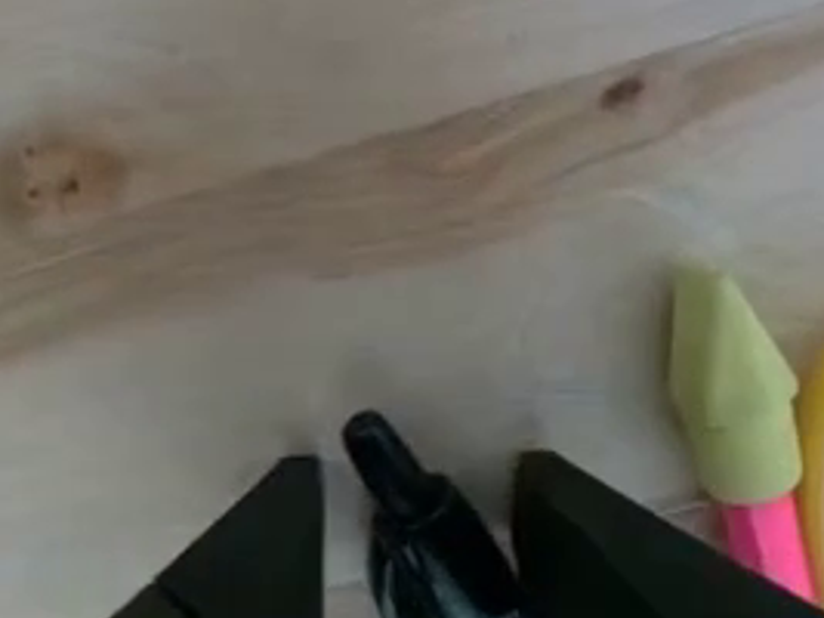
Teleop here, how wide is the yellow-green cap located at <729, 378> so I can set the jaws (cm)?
1.3cm

